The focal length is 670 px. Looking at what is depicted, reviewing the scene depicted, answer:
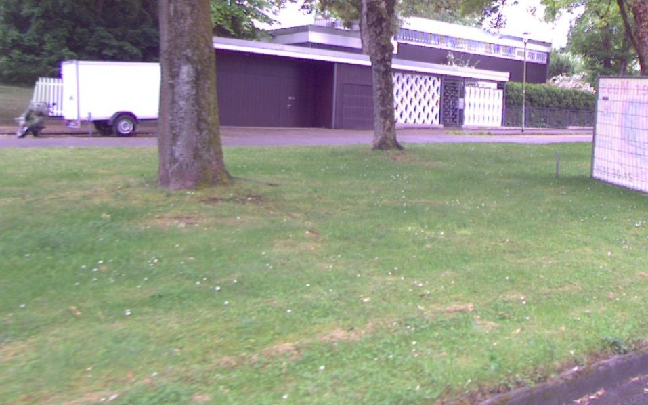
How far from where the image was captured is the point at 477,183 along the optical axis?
10147mm

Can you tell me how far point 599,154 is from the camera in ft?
37.0

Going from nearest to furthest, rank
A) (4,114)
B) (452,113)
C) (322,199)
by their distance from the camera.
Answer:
1. (322,199)
2. (4,114)
3. (452,113)

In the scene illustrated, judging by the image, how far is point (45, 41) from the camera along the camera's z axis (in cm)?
2348

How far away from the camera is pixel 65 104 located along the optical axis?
2028cm

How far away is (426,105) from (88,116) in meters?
18.1

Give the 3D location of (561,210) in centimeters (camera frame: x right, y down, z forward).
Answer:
(304, 11, 834)

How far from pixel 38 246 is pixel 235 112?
2383cm

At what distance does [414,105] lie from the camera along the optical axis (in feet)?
108

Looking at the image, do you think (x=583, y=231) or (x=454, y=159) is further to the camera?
(x=454, y=159)

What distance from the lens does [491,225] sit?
24.3 ft

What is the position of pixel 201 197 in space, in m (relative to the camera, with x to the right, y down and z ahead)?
(-1.31, -0.07, 7.75)

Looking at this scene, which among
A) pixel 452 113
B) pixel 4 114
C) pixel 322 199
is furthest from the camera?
pixel 452 113

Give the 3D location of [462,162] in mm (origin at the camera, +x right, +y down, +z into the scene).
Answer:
(2696, -717, 12831)

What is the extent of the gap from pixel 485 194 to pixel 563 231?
7.44ft

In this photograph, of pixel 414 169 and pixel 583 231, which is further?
pixel 414 169

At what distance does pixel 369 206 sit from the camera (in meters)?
8.01

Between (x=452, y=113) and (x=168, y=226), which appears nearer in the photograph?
(x=168, y=226)

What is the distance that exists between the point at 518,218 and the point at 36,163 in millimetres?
7146

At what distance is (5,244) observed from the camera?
6054 mm

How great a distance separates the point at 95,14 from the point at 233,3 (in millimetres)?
10908

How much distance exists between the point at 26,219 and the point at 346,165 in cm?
609

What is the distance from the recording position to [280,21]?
36008mm
